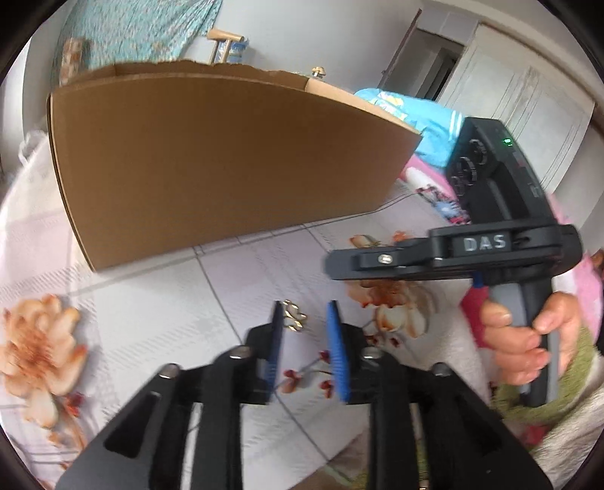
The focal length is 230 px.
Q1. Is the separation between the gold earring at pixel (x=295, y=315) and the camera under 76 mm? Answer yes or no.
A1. No

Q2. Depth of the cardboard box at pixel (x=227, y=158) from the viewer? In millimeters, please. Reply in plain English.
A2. Maybe 110 mm.

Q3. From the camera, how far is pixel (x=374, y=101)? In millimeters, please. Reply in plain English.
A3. 614 mm from the camera.

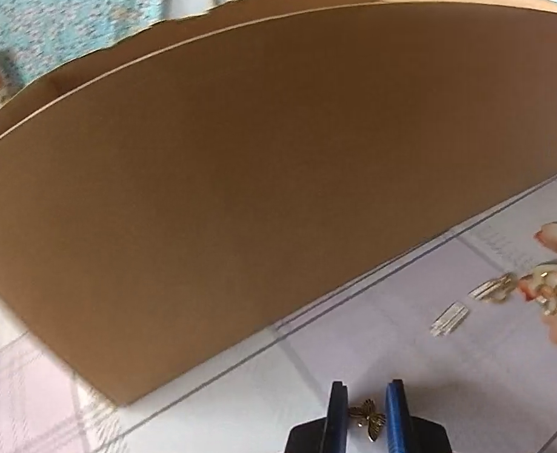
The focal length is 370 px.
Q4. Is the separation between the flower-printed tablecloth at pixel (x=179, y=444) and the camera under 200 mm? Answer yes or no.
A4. Yes

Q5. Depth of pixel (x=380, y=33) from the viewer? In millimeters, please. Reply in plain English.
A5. Maybe 95 mm.

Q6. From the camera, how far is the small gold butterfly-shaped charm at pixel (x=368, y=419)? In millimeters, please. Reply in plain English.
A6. 111 mm from the camera.

